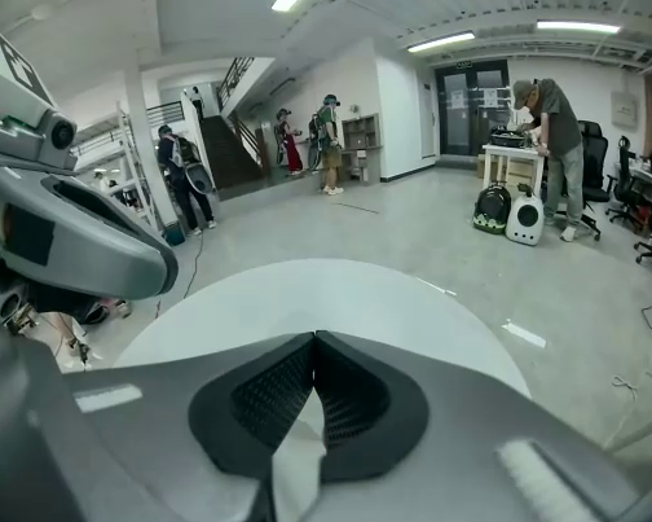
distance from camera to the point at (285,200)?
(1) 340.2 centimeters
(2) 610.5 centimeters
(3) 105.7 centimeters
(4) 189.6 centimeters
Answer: 1
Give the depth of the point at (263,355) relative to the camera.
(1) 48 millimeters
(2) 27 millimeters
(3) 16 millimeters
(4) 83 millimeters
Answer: 4
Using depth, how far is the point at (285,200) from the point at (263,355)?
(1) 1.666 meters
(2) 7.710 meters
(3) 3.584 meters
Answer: 3
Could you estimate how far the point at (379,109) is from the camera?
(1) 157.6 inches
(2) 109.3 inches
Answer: 2
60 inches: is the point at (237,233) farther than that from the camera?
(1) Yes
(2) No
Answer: 1
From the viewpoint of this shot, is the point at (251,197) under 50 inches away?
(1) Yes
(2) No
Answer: 2
